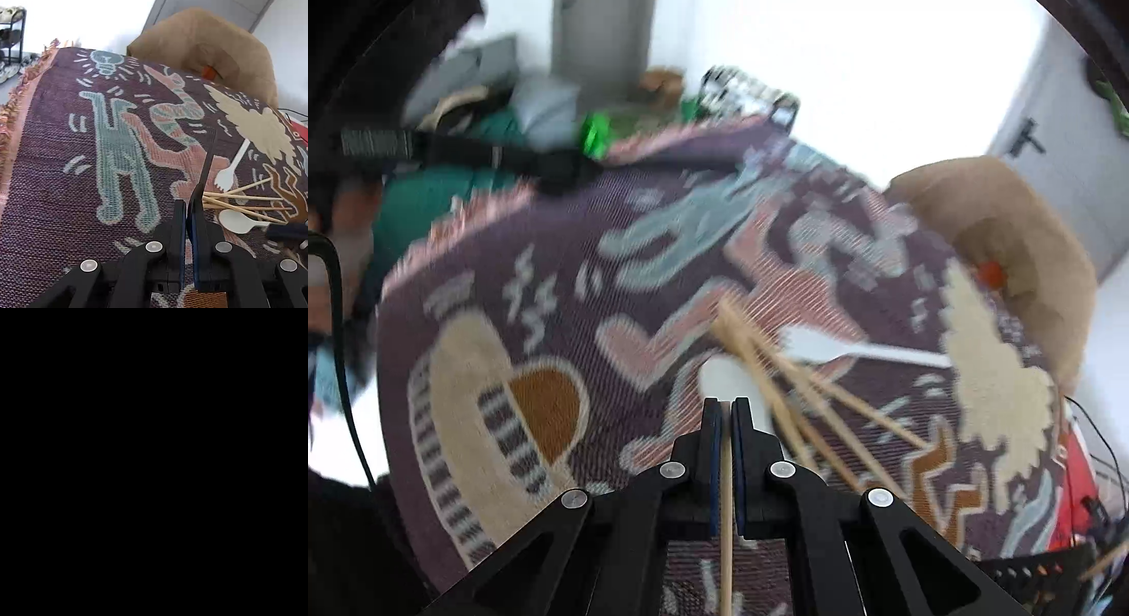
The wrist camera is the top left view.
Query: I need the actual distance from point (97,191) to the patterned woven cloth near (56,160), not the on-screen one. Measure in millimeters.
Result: 62 mm.
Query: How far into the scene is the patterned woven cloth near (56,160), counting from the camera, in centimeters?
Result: 22.6 cm.
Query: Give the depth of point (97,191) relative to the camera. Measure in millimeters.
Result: 221 mm.
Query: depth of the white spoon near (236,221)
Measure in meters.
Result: 0.243 m.
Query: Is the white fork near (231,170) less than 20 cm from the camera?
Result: No.
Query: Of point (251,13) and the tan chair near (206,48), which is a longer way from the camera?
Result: Point (251,13).
